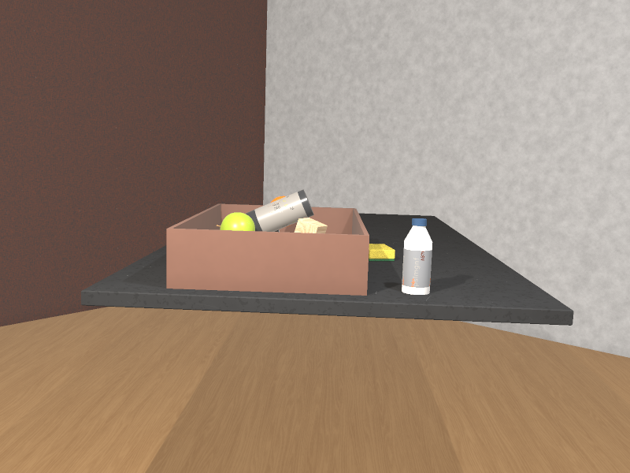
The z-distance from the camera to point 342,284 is 1.26 m.
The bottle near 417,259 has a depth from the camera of 1.27 m.
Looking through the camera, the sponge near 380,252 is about 1.66 m away.
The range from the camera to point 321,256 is 1.25 m.
